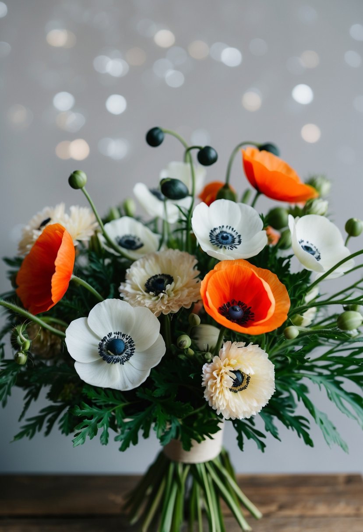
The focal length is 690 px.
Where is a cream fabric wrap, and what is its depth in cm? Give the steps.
Location: (195, 449)
Endpoints: (167, 456), (221, 443)
Apparent span = √((221 − 167)² + (456 − 443)²) = 56 px
True span ≈ 5.2 cm
Distance from the camera = focal length × true span / apparent span = 690 × 5.2 / 56 = 64.1 cm
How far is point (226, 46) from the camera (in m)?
0.79
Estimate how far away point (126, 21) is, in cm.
78.3
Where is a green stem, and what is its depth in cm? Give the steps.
Location: (101, 225)
Endpoints: (82, 188), (120, 254)
Apparent span = √((120 − 82)² + (254 − 188)²) = 76 px
True span ≈ 6.5 cm
Distance from the camera = focal length × true span / apparent span = 690 × 6.5 / 76 = 59.0 cm
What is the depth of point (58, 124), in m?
0.80
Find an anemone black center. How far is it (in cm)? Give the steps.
Location: (116, 348)
Endpoints: (98, 350), (134, 344)
Apparent span = √((134 − 98)² + (350 − 344)²) = 36 px
True span ≈ 2.8 cm
Distance from the camera = focal length × true span / apparent span = 690 × 2.8 / 36 = 53.7 cm
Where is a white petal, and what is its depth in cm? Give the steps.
Location: (111, 317)
Endpoints: (87, 321), (134, 313)
Apparent span = √((134 − 87)² + (321 − 313)²) = 48 px
True span ≈ 3.7 cm
Distance from the camera = focal length × true span / apparent span = 690 × 3.7 / 48 = 53.2 cm
